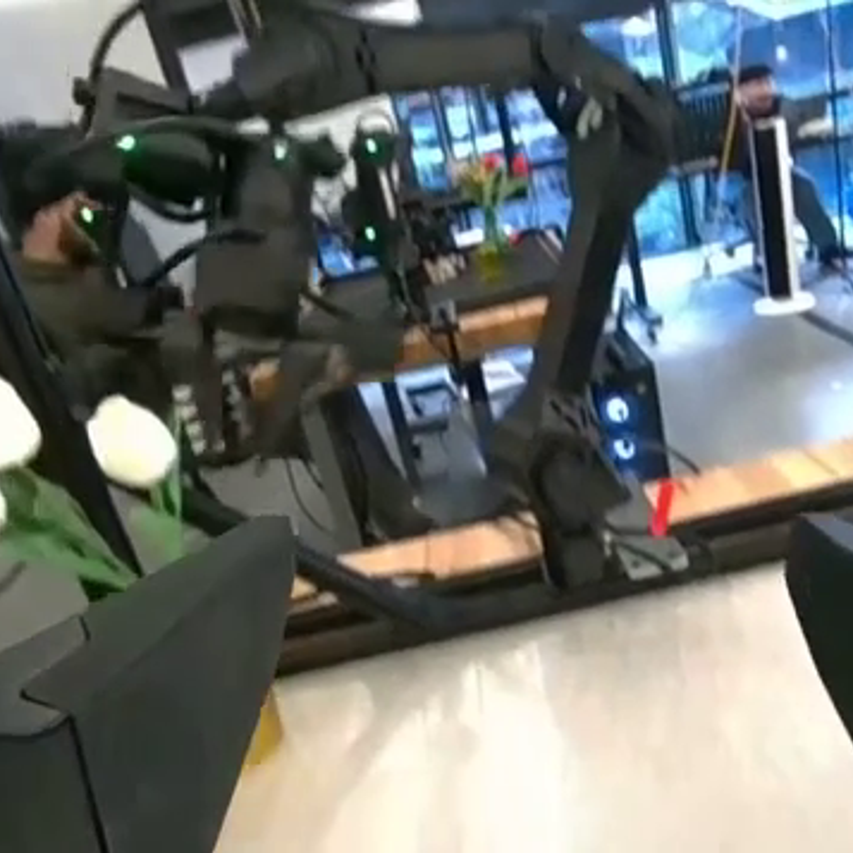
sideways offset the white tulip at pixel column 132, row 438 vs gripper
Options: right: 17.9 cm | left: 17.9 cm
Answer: left: 17.9 cm
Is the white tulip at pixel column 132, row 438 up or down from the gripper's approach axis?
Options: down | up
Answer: down
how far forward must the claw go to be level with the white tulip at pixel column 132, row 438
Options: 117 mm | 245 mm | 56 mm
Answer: 245 mm
